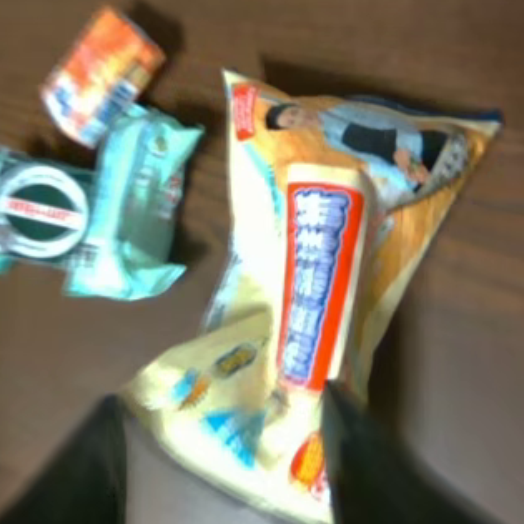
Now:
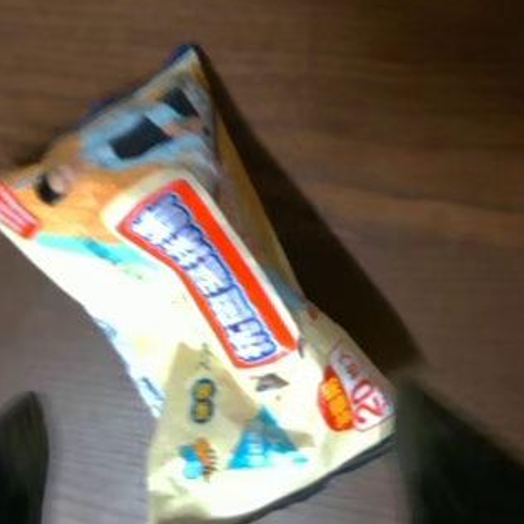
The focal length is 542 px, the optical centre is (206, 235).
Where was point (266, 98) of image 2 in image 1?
out of view
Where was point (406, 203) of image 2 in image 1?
out of view
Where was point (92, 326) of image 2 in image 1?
hidden
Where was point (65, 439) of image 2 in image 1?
hidden
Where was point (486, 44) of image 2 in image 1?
out of view
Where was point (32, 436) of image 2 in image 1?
on the gripper
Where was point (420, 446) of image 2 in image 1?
on the gripper
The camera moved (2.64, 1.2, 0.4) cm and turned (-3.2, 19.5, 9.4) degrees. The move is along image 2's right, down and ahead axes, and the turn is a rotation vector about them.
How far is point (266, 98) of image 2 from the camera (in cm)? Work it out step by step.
In image 1: out of view, so can't triangulate
Depth by eye ≈ 27.4 cm
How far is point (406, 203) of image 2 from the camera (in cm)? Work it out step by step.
In image 1: out of view, so can't triangulate
Depth by eye ≈ 26.6 cm
